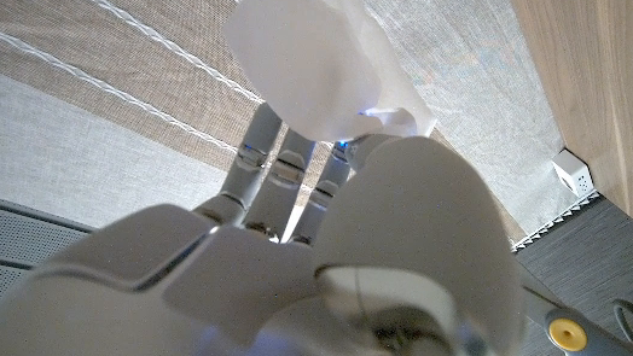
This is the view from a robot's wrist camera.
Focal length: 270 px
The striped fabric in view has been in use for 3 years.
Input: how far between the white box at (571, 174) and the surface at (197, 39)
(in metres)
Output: 0.892 m
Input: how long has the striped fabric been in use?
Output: The striped fabric has been in use for 3 years.
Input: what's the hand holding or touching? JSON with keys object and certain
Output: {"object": "thin, pale whitish item at the fingertips, looks like a sheet or bag", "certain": false}
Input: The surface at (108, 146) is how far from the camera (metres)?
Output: 0.418 m
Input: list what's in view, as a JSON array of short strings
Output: ["white and grey robot hand", "pale thin item at the fingertips", "beige and light grey striped fabric", "wood-grain panel", "small white box with socket-like holes", "round yellow part", "grey perforated panel"]
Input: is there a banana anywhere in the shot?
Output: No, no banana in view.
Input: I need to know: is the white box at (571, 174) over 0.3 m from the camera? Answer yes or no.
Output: yes
